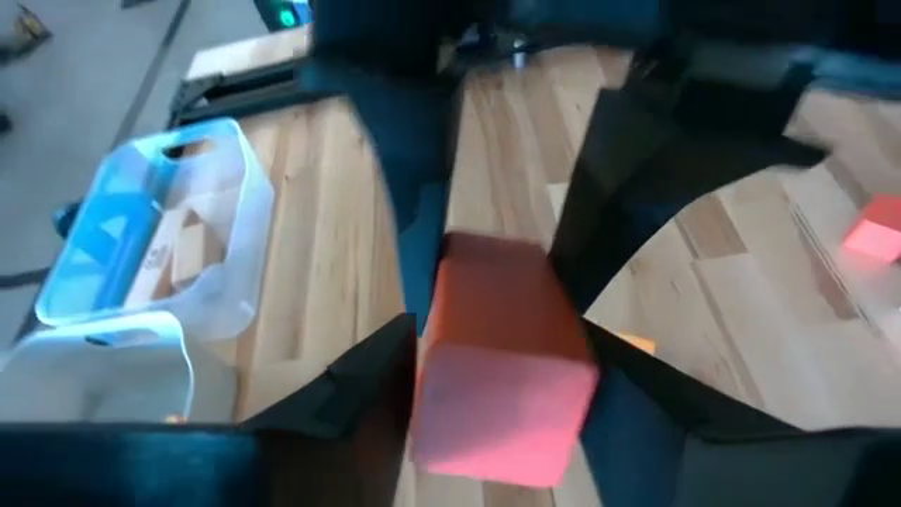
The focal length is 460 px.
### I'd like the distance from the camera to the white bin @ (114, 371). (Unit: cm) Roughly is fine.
From the lens, the white bin @ (114, 371) is about 36 cm away.

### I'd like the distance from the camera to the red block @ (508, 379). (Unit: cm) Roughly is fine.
From the lens, the red block @ (508, 379) is about 8 cm away.

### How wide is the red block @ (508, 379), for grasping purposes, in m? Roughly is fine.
The real-world width of the red block @ (508, 379) is close to 0.03 m.

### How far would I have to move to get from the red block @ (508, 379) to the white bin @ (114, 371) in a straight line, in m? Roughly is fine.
The estimated distance from the white bin @ (114, 371) to the red block @ (508, 379) is 0.41 m.

